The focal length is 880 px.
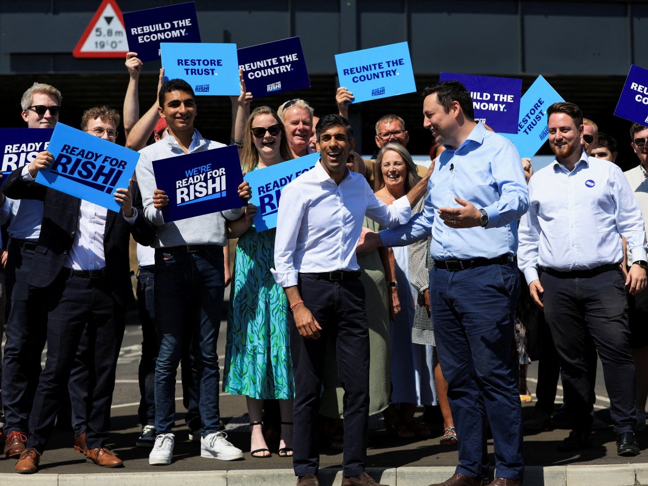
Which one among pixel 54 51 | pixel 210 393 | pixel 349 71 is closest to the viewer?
pixel 210 393

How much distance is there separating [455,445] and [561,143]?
2363 mm

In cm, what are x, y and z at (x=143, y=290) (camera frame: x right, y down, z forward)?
(-154, 40, 749)

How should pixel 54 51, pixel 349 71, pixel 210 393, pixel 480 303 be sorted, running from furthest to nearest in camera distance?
1. pixel 54 51
2. pixel 349 71
3. pixel 210 393
4. pixel 480 303

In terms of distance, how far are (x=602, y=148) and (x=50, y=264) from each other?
489cm

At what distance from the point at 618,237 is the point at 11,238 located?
4.50 meters

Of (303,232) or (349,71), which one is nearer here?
(303,232)

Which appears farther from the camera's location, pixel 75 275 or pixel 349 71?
pixel 349 71

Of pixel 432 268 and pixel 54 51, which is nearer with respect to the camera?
pixel 432 268

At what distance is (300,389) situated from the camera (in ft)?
18.4

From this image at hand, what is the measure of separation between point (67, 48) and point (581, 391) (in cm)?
1407

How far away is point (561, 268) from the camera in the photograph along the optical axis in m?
6.34

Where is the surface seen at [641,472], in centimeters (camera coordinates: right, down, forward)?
(201, 146, 560)

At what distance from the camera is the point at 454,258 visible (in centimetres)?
549

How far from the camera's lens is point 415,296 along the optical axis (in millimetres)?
7118

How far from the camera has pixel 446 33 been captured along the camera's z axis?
17.6m

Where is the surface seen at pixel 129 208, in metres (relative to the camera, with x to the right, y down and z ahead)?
(-1.35, -0.24, 6.12)

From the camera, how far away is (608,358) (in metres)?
6.28

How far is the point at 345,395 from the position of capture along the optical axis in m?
5.67

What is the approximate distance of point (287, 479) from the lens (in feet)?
18.7

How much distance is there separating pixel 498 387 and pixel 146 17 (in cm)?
464

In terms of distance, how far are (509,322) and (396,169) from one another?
1933 mm

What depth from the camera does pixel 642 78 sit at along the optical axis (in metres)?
7.29
